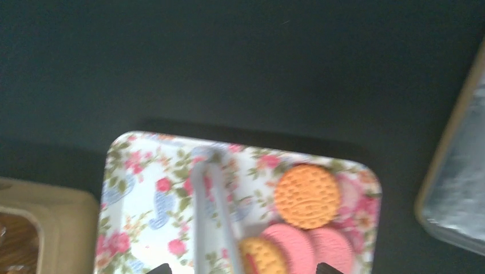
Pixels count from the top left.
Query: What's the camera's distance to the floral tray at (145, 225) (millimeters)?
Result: 214 millimeters
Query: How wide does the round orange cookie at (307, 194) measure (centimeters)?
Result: 4.7 centimeters
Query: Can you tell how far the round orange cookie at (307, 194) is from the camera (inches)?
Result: 7.2 inches
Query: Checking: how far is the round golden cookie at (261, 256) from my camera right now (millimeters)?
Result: 183 millimeters
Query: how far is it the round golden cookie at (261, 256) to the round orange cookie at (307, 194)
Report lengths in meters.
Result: 0.057 meters
